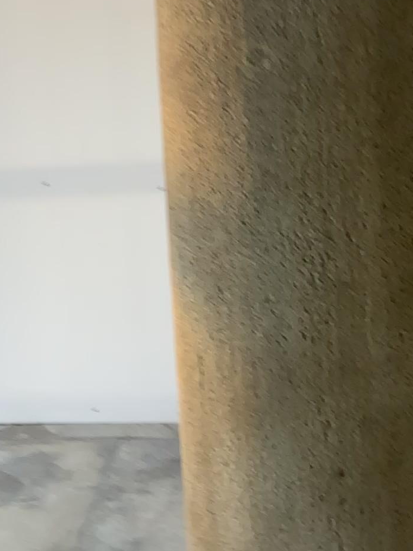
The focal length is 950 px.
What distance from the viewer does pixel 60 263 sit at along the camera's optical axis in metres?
3.97

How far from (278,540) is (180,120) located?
453 millimetres

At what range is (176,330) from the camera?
1.08 m

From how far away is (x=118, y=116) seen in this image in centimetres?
382

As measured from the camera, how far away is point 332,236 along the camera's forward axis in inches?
36.7

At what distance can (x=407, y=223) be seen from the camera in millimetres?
932

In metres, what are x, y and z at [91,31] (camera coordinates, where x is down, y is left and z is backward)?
(-0.98, 0.46, -3.73)

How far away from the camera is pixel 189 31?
954 mm

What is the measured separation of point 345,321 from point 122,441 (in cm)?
312

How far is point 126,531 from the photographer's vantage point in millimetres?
3232

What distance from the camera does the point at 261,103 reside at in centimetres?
92

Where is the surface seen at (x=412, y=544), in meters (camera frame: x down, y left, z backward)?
(0.27, -0.21, -1.02)

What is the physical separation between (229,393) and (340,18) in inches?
16.0

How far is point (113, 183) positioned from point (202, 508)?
2858 mm

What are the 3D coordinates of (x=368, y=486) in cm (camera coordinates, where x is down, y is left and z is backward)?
(21, -16, -99)

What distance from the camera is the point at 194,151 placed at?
99 cm
